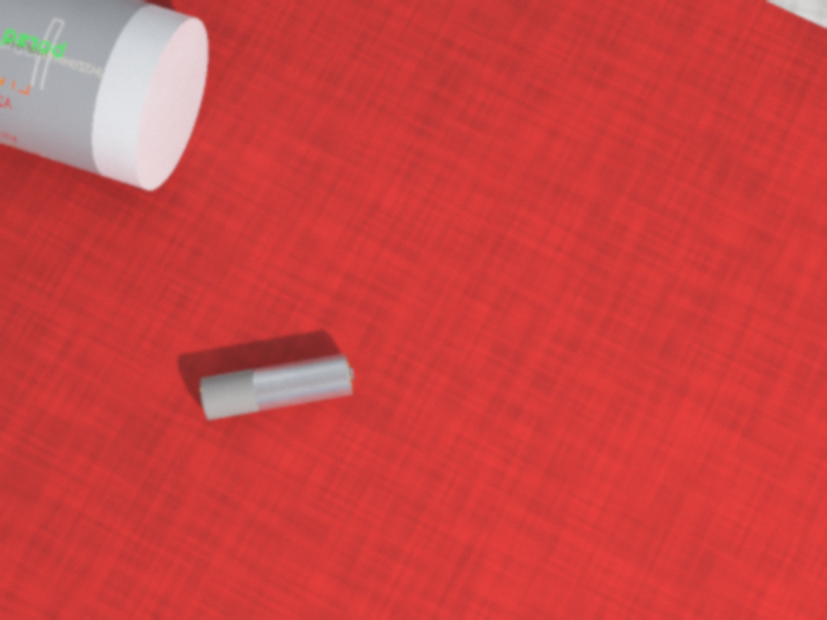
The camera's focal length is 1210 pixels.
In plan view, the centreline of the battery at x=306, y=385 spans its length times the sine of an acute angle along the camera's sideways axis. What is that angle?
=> 81°
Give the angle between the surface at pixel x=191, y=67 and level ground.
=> 90°
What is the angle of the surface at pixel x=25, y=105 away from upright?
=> 44°
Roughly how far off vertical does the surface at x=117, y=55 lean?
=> 88°
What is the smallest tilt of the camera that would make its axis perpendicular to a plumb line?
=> 78°
